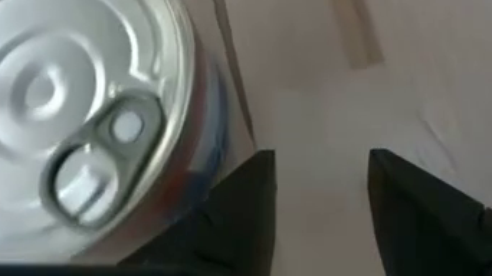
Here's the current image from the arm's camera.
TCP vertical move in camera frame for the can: Up
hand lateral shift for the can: Left 0.064 m
